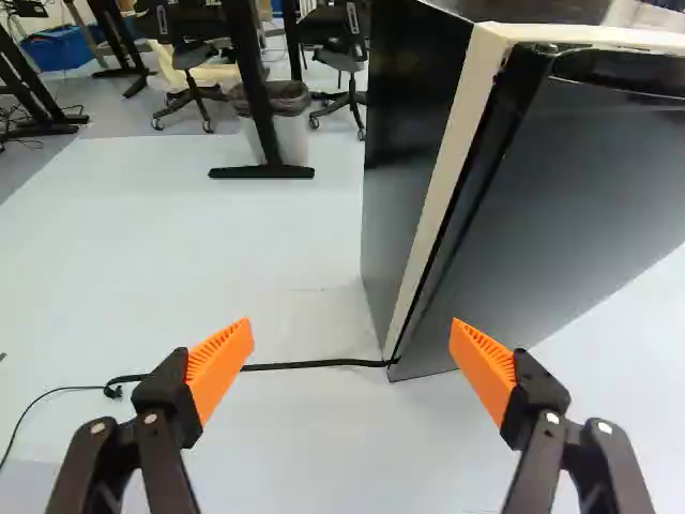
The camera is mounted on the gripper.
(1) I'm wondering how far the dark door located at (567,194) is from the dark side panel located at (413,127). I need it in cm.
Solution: ~19.7 cm.
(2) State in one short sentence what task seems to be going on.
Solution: The gripper seems to be approaching the dark appliance, perhaps to open its door.
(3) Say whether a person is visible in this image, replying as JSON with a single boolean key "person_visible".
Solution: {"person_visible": false}
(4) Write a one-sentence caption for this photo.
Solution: An open gripper with orange ridged fingertips faces a dark, fridge-like appliance on a pale office floor.
